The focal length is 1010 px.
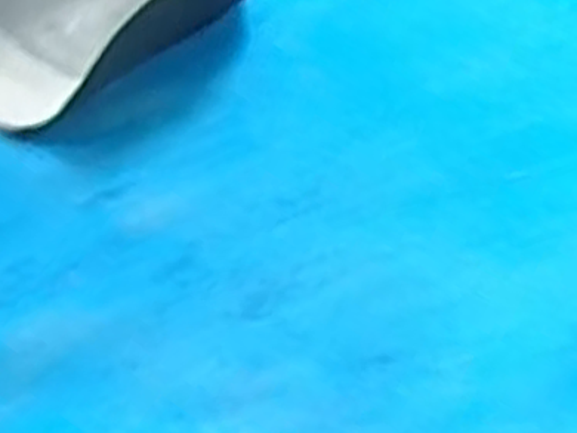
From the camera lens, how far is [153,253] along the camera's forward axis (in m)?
0.387

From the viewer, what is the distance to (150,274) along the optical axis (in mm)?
380

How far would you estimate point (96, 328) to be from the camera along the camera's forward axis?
36.4 centimetres

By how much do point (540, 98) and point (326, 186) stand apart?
107mm

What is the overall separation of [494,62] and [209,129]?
0.434 feet

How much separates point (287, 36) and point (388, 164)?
89 millimetres

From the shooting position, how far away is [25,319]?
369 millimetres

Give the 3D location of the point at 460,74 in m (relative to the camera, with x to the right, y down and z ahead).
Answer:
(0.076, -0.062, 0.449)

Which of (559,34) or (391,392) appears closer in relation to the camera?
(391,392)

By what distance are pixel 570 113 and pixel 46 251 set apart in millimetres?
224

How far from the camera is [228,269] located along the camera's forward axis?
381mm

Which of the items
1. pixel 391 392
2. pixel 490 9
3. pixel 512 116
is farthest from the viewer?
pixel 490 9

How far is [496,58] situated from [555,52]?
0.089 ft

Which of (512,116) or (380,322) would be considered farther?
(512,116)

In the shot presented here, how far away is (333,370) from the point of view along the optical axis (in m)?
0.353

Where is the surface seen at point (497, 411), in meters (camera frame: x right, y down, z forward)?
(0.070, 0.065, 0.337)

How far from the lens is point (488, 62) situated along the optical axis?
17.94 inches

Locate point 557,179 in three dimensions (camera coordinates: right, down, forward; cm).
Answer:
(10.7, -1.5, 40.8)

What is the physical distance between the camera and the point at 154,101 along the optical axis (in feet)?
1.444

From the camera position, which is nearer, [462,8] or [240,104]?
[240,104]

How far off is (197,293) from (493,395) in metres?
0.112

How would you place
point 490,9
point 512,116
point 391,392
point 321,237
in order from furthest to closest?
point 490,9
point 512,116
point 321,237
point 391,392

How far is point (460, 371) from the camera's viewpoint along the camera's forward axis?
0.349 m
